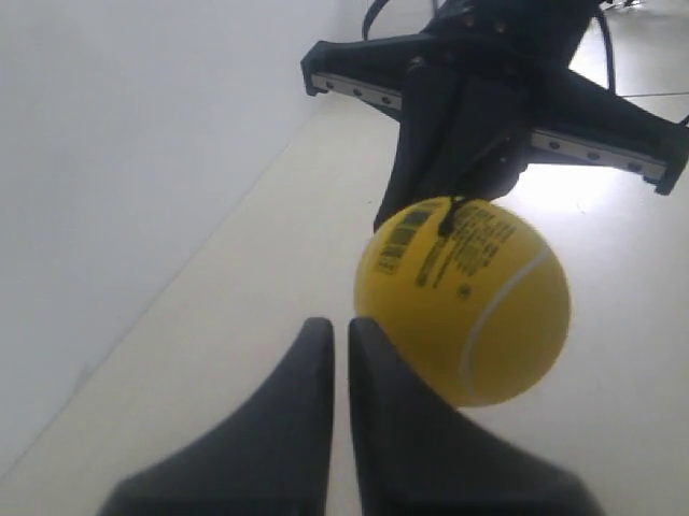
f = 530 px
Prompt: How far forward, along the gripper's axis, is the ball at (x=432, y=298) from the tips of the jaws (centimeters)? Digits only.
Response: 1.6

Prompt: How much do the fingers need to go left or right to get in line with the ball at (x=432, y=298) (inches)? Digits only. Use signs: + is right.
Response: 0.8

